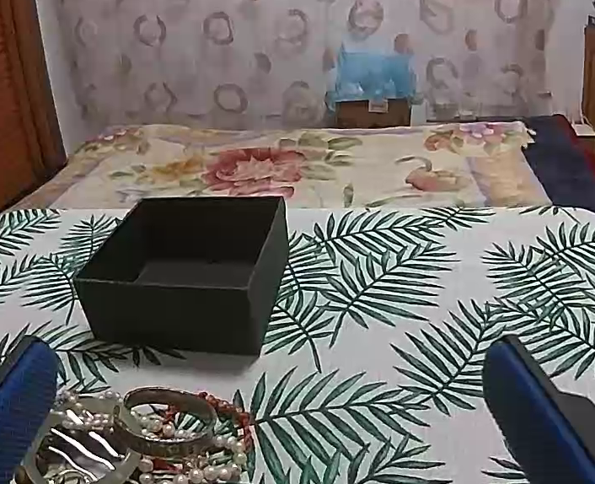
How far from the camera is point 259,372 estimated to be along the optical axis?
1.090 feet

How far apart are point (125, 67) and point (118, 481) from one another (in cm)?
230.9

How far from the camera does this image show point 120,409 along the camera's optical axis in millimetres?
270

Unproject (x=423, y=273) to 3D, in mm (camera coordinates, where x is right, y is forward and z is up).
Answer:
(101, 408, -26)

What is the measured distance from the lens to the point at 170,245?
448mm

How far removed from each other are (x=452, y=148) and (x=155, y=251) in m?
1.104

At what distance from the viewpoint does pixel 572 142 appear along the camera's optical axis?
51.11 inches

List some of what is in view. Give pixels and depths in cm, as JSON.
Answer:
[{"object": "bench", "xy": [443, 439], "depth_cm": 26.9}]

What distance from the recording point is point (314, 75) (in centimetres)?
219.5

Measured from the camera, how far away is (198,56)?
2.181 meters

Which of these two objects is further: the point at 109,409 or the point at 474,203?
the point at 474,203

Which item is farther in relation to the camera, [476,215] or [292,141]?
[292,141]

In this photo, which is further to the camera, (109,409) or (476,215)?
(476,215)

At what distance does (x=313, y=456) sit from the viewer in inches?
10.62

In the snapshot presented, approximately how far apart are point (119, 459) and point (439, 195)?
3.344 feet

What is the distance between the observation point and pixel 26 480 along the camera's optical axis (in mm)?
245

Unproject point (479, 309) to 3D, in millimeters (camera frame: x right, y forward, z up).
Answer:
(133, 364, -51)

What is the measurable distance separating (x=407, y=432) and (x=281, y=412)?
0.248 feet
